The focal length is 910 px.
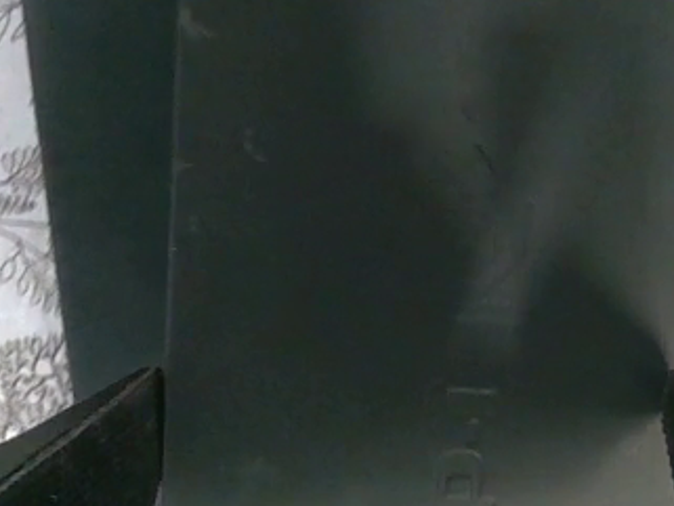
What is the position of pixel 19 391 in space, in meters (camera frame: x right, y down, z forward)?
(-0.065, 0.029, 0.195)

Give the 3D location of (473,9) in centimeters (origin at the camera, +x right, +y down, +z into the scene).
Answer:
(2.0, -3.6, 13.2)

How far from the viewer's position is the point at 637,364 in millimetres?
144

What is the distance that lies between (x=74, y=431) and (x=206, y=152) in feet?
0.14

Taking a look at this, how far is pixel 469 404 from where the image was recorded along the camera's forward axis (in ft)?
0.47

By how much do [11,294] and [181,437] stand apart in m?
0.07

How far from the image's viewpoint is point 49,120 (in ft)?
0.51

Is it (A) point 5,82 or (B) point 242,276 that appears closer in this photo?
(B) point 242,276

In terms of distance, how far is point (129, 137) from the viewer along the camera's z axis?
0.15m

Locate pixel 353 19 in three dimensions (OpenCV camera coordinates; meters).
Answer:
(0.003, -0.034, 0.132)

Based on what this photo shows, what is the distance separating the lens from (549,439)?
14.6 cm

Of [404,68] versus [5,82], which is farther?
[5,82]

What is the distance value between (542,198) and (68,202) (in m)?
0.08

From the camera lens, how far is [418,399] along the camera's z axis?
144 mm

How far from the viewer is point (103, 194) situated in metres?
0.16

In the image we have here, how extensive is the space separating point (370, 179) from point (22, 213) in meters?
0.09

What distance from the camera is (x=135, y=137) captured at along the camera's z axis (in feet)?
0.51

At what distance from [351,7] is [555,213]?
0.04m

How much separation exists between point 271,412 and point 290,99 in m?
0.05

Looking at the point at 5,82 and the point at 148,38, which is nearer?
the point at 148,38

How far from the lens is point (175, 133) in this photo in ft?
0.44
